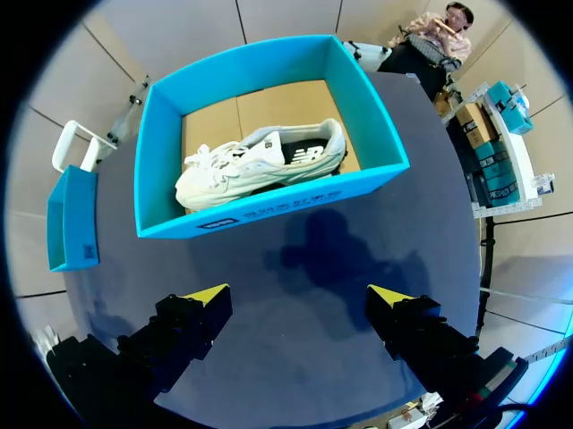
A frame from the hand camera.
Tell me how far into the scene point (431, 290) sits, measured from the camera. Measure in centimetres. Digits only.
32.2
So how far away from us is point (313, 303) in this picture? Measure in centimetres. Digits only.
32.0
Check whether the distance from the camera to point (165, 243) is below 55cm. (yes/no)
Yes
